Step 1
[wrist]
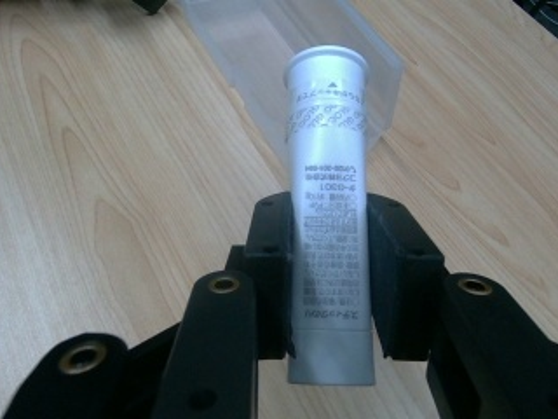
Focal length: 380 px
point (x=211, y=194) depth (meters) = 0.239
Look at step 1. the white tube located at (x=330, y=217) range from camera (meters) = 0.095
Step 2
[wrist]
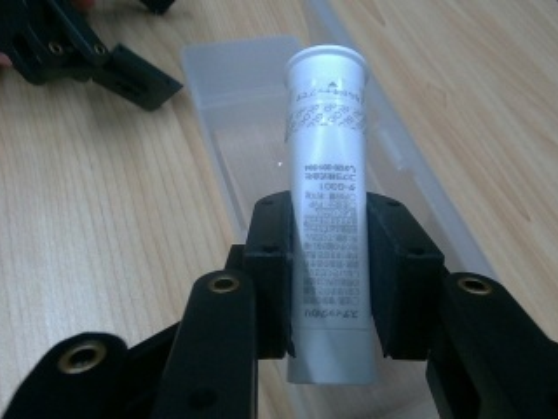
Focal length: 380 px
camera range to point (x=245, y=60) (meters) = 0.215
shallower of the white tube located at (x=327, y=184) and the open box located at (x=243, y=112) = white tube
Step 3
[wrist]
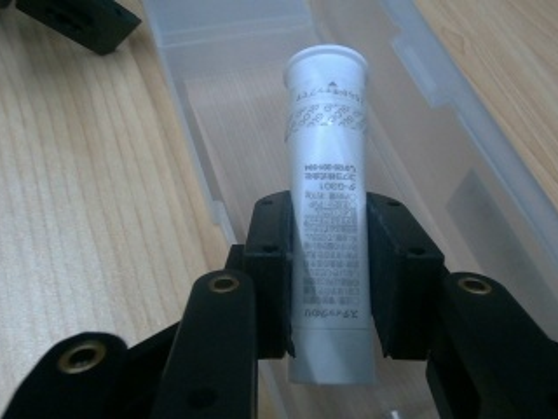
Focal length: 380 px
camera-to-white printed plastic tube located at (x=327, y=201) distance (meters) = 0.095
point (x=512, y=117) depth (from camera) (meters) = 0.197
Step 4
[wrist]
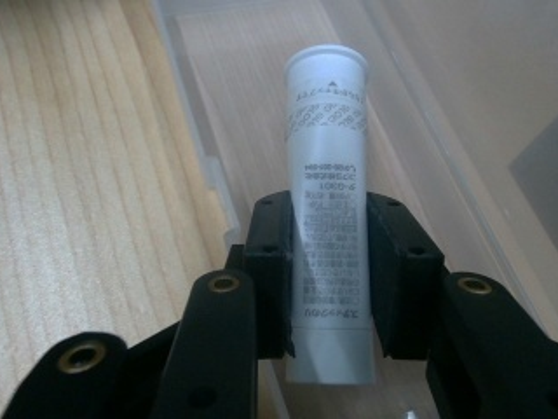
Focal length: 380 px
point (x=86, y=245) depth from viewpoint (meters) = 0.110
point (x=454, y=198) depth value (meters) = 0.132
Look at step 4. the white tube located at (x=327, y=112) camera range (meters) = 0.097
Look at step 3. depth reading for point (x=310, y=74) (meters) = 0.110
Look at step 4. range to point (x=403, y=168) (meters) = 0.135
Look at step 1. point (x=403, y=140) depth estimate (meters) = 0.287
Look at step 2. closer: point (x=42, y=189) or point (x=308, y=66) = point (x=308, y=66)
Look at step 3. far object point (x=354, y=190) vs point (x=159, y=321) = point (x=159, y=321)
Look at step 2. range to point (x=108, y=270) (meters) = 0.173
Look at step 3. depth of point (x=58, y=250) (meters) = 0.136
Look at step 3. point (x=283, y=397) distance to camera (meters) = 0.124
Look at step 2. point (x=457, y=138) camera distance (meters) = 0.242
